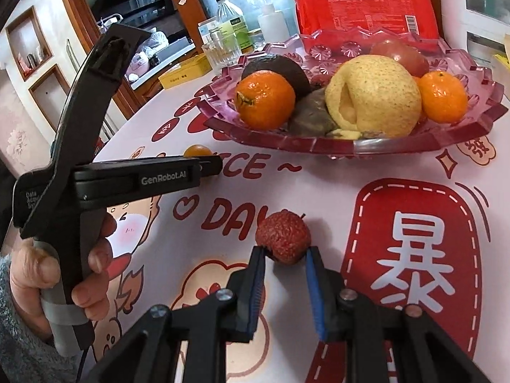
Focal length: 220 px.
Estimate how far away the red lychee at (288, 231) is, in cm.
12.4
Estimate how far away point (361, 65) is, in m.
0.112
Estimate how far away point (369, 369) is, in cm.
4.2
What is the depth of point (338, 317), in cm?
6.7
